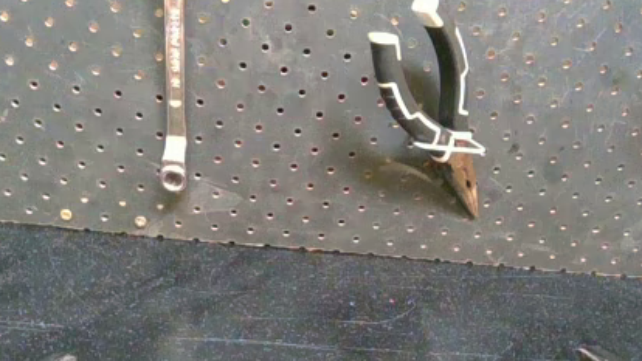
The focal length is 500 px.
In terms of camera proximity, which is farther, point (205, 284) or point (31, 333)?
point (205, 284)

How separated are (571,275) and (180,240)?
30.1cm

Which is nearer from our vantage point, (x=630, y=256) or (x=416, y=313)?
(x=416, y=313)

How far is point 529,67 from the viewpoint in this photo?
328 mm

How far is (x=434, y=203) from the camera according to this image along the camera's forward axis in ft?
1.197

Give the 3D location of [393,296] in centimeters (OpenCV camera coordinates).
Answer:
(4.9, 7.9, 34.1)

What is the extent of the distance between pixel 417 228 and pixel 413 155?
0.058 m

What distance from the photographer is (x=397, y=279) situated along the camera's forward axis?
358 mm

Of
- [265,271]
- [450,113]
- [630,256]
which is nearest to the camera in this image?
[450,113]

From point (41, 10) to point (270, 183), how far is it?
17.6 cm

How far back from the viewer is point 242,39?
12.28 inches

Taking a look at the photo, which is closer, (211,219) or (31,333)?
(31,333)

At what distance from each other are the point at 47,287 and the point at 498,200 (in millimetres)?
309

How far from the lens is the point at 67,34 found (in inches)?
12.01

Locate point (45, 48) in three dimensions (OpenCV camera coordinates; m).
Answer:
(-0.169, -0.081, 0.308)

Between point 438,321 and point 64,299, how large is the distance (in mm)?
235

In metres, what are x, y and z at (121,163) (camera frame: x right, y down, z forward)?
(-0.135, -0.012, 0.340)

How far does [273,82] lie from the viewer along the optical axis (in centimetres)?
32.4

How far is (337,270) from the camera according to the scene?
35.8 cm

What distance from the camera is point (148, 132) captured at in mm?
332

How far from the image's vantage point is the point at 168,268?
0.336m

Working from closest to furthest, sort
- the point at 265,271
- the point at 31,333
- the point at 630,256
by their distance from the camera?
the point at 31,333 → the point at 265,271 → the point at 630,256

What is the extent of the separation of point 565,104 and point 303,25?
0.182m
